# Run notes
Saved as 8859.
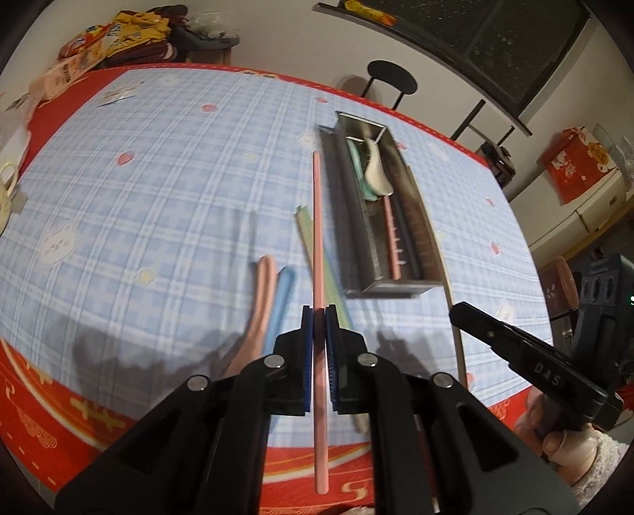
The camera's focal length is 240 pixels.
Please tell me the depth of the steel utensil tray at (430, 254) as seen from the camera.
Approx. 25.6 cm
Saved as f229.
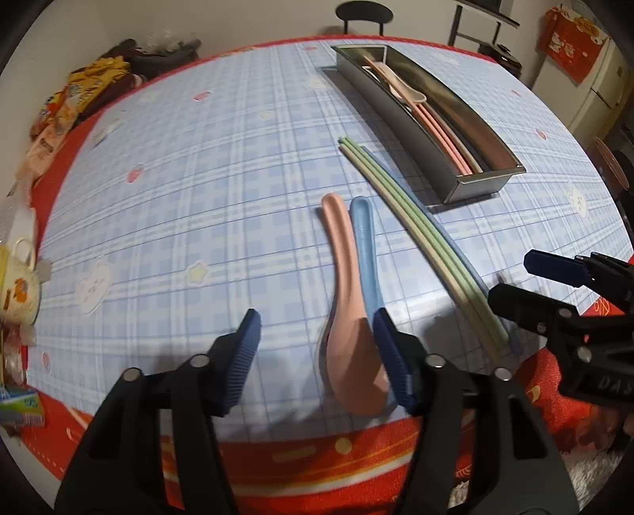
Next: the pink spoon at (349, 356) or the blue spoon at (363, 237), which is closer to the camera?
The pink spoon
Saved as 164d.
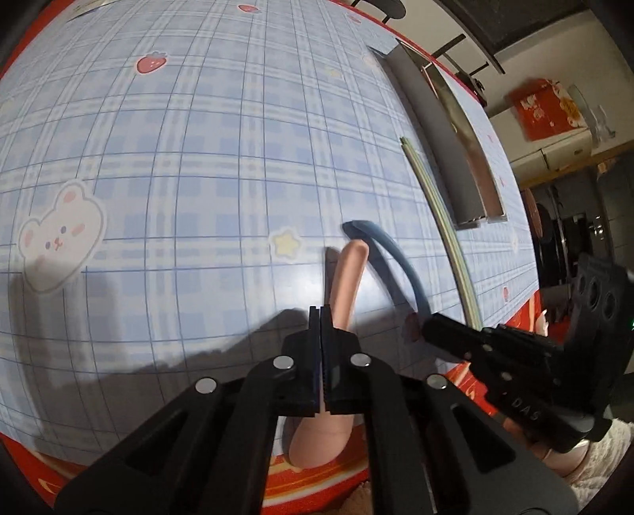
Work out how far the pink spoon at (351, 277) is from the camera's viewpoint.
Approx. 14.0 cm
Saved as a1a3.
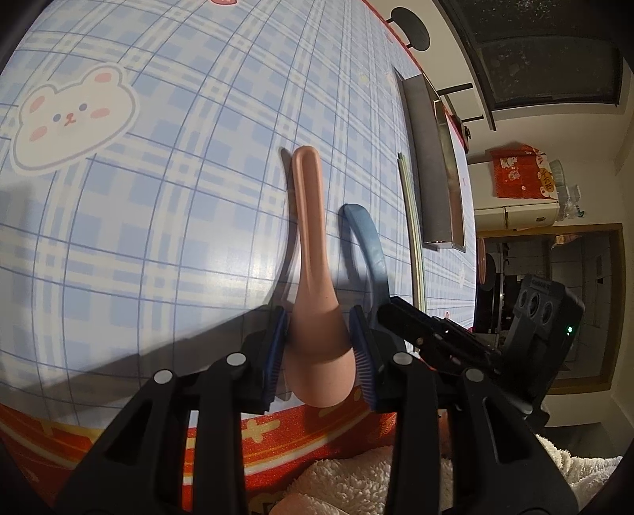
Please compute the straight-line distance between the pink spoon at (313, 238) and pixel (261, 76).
Approx. 10.9 cm
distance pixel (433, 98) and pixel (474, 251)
Approx. 47.7 cm
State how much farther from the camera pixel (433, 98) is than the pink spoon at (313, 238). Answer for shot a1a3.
Approx. 20.2 cm
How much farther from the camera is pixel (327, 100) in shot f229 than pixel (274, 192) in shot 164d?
11.0 cm
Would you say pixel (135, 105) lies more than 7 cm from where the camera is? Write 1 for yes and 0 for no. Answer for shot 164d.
1
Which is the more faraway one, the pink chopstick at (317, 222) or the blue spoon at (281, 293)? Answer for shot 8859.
The blue spoon
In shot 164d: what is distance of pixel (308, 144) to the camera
Approx. 15.9 cm
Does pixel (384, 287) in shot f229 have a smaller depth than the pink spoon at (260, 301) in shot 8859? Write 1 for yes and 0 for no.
1
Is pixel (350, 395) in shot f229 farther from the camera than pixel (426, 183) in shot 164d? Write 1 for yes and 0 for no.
0
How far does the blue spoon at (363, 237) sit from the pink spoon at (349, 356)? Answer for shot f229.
Approx. 8.0 cm
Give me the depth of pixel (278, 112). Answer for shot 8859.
Approx. 35.3 cm
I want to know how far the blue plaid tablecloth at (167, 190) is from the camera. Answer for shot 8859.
Approx. 22.2 cm
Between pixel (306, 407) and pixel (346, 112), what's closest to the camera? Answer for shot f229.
Pixel (306, 407)
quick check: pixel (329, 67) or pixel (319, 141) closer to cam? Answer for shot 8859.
Pixel (319, 141)
